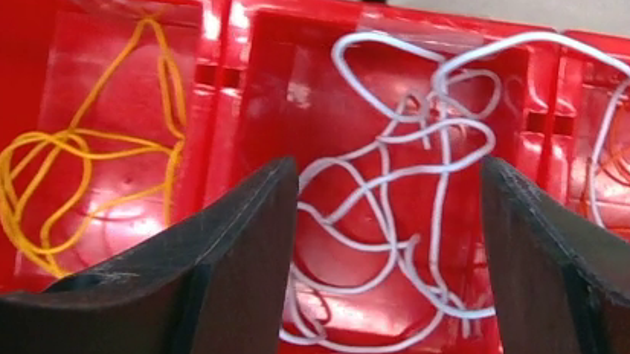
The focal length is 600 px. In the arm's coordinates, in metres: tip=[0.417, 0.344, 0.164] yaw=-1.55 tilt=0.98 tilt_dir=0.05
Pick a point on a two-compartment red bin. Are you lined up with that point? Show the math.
Two-compartment red bin: pixel (3, 58)
Where the gripper would land if lowered straight down: (400, 167)
Gap right in the picture ≈ -0.176 m
Gap up in the picture ≈ 0.047 m
Picture right, in the arm's axes = (cos(yaw), sin(yaw)) = (cos(-1.55), sin(-1.55)) = (0.021, -1.000)
Picture up, in the arm's axes = (-sin(yaw), cos(yaw)) = (1.000, 0.021)
Move = gap right × picture right + gap up × picture up = -0.176 × (0.021, -1.000) + 0.047 × (1.000, 0.021) = (0.043, 0.177) m
Goal = tip + move = (0.417, 0.344) + (0.043, 0.177) = (0.460, 0.521) m
Length of the move = √(0.043² + 0.177²) = 0.182 m
Lined up (within 0.02 m)? 0.182 ≥ 0.02, so no
